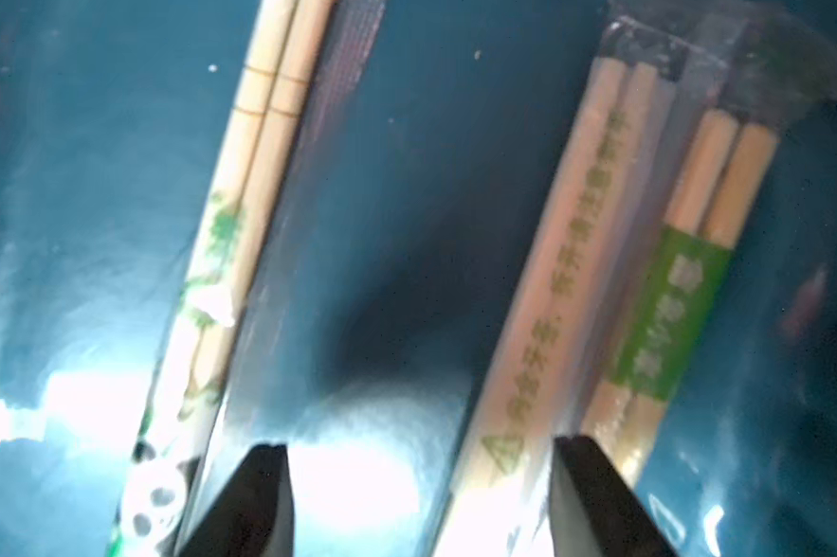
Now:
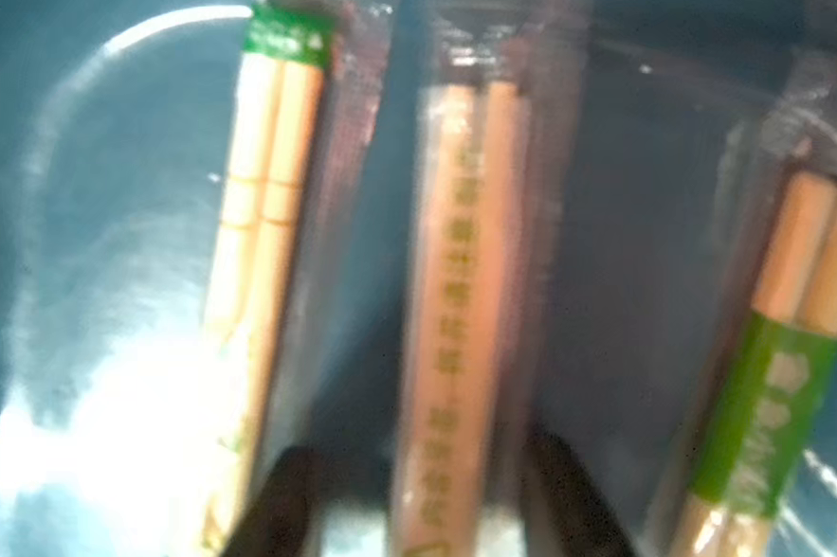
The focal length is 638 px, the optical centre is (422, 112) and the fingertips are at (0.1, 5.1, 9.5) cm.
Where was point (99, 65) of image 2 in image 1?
out of view
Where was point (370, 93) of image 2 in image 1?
[373, 11]
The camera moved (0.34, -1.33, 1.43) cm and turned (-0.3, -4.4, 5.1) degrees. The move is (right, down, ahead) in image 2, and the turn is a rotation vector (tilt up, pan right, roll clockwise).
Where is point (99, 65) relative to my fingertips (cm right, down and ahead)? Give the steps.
Same point in image 1: out of view, so can't triangulate
Depth by eye: about 8.7 cm
Right of the camera = (x - centre x) * depth / focal length = (99 - 422) * 8.7 / 638 = -4.4 cm
Down from the camera = (y - centre y) * depth / focal length = (65 - 112) * 8.7 / 638 = -0.6 cm
From the fingertips = (right, down, depth) - fingertips = (-4.4, -0.6, 8.7) - (0.1, 5.1, 9.5) = (-4.5, -5.7, -0.8) cm
Between the fingers? no
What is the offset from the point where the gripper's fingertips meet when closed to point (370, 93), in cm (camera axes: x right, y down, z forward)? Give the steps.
Same point in image 1: (373, 11)
Lens distortion: small
Without the rotation = (373, 11) rotated by (0.3, 4.4, -5.1) degrees = (413, 11)
Parallax in y = 11 - 93 = -82 px
Pixels from centre = 11 - 112 = -101 px
Depth = (focal length * move down - pixels from centre * move ahead) / parallax = (638 * (-1.33) - (-101) * 1.43) / (-82) = (-848.54 - (-144.43)) / (-82) = -704.11 / (-82) = 8.6 cm
Right of the camera = (x - centre x) * depth / focal length = (370 - 422) * 8.6 / 638 = -0.7 cm
Down from the camera = (y - centre y) * depth / focal length = (93 - 112) * 8.6 / 638 = -0.3 cm
From the fingertips = (right, down, depth) - fingertips = (-0.7, -0.3, 8.6) - (0.1, 5.1, 9.5) = (-0.8, -5.4, -0.9) cm
Between the fingers? no
